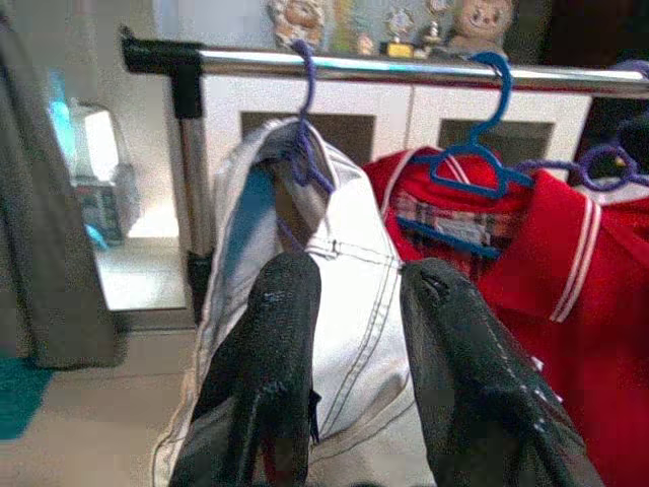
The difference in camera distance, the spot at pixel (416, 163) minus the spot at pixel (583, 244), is 8.8 cm.
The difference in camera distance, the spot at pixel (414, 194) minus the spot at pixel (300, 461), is 29.6 cm.
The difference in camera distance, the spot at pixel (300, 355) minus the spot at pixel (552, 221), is -22.4 cm.
